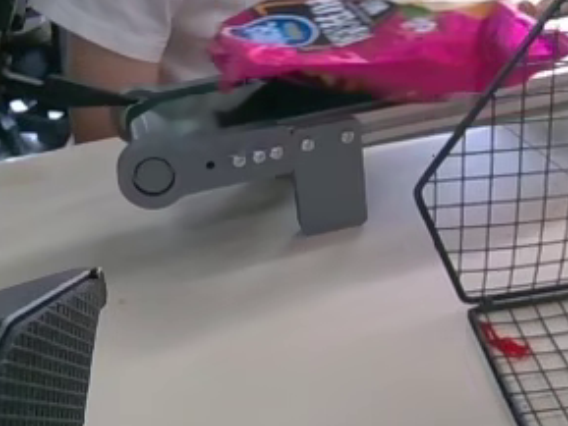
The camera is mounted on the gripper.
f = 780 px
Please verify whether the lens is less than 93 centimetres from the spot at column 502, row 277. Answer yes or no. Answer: yes
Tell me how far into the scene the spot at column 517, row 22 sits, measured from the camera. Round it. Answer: 45 centimetres
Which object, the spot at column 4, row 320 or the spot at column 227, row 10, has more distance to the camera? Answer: the spot at column 227, row 10
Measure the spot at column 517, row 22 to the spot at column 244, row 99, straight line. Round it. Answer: 16 centimetres
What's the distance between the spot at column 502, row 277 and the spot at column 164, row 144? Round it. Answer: 20 centimetres
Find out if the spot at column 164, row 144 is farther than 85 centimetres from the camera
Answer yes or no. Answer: no
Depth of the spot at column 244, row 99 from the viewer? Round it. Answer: 47 centimetres
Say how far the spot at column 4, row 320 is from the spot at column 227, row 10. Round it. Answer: 76 centimetres
